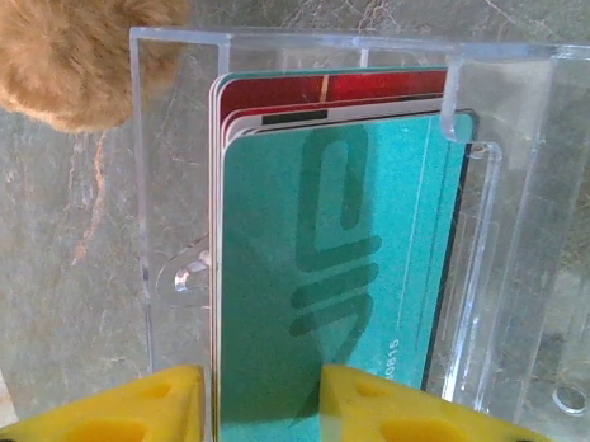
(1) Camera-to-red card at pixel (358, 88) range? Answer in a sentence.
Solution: The depth of the red card at pixel (358, 88) is 9 centimetres.
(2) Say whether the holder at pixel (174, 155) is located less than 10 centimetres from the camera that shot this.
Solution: No.
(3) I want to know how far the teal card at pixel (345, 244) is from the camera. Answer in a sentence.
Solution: From the look of it, the teal card at pixel (345, 244) is 9 centimetres from the camera.
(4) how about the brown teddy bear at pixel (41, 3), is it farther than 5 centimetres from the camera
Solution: Yes.
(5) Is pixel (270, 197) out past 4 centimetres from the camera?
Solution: Yes.
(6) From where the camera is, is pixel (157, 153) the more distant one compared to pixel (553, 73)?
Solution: Yes.
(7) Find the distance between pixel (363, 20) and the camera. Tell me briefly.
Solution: The distance between the lens and pixel (363, 20) is 16 centimetres.
